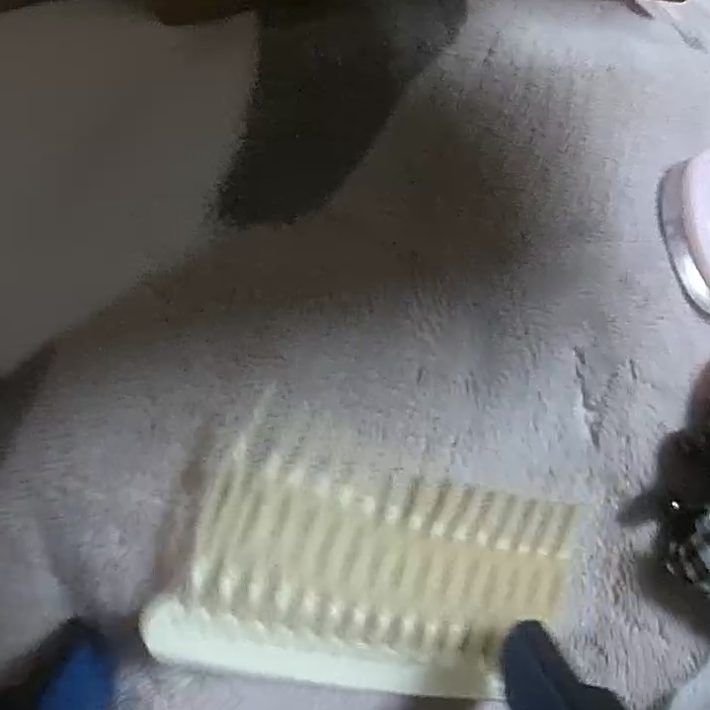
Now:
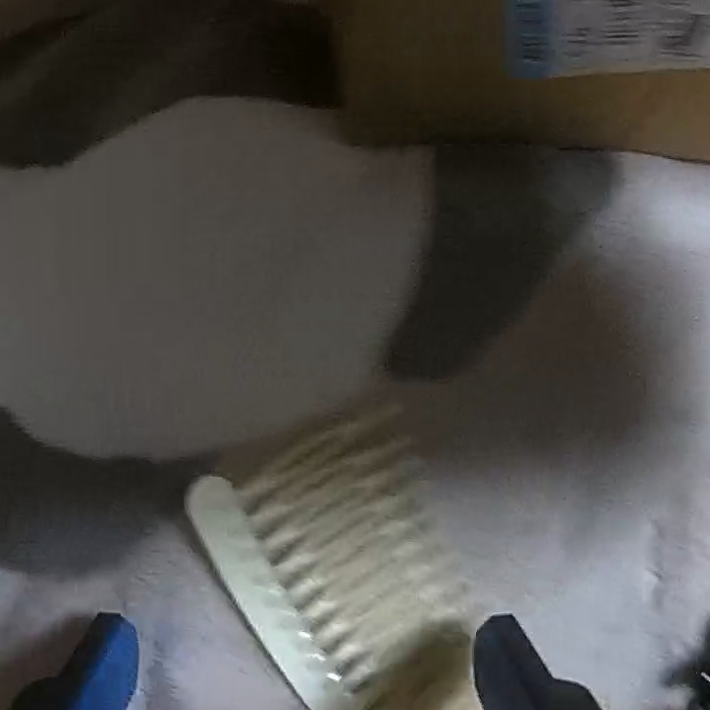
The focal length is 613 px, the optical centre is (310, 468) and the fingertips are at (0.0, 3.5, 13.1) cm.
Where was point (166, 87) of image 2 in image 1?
out of view
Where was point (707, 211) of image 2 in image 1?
[570, 33]
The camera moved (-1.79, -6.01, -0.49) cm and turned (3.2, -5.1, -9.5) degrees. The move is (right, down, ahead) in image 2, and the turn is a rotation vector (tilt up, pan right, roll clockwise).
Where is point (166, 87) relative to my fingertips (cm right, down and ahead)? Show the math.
In image 1: out of view, so can't triangulate
Depth ≈ 14.0 cm
Right of the camera ≈ -3.9 cm
Down from the camera ≈ -10.4 cm
Offset = (right, down, depth) - fingertips = (-3.9, -10.4, 14.0) - (0.0, 3.5, 13.1) = (-3.9, -13.9, 0.9) cm
Between the fingers? no
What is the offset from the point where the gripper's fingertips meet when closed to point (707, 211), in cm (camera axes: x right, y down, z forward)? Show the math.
In image 1: (570, 33)
Lens distortion: too large to triangulate
Depth ≈ 15.1 cm
Right of the camera ≈ 12.6 cm
Down from the camera ≈ -8.1 cm
Offset = (right, down, depth) - fingertips = (12.6, -8.1, 15.1) - (0.0, 3.5, 13.1) = (12.6, -11.6, 2.0) cm
Between the fingers? no
